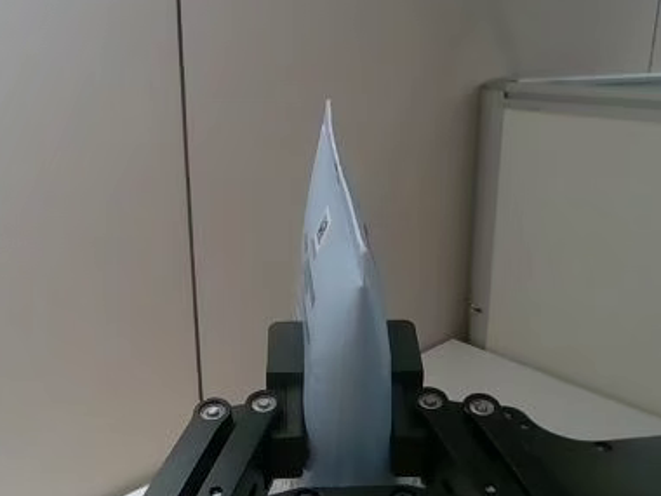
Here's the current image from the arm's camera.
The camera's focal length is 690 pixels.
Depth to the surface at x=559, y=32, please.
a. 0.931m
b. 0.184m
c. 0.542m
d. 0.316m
a.
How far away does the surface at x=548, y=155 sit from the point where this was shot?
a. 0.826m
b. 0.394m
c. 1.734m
a.
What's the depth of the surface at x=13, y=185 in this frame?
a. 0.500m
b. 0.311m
a.
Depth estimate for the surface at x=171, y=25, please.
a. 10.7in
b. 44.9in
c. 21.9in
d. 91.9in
c.
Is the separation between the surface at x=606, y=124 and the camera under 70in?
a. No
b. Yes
b.
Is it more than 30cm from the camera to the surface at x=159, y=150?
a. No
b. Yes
b.
